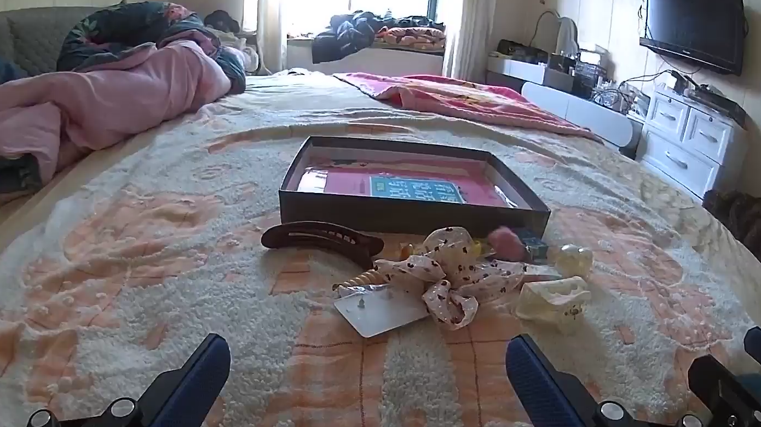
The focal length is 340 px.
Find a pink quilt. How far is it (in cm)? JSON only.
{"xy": [91, 100], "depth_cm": 49.9}
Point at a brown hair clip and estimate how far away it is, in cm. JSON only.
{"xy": [322, 238], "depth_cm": 30.1}
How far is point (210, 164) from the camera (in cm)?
51.1
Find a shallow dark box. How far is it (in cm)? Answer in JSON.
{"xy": [410, 212], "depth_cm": 33.5}
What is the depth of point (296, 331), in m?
0.219
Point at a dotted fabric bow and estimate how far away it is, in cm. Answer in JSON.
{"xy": [453, 281], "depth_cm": 25.0}
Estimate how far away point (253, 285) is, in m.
0.253
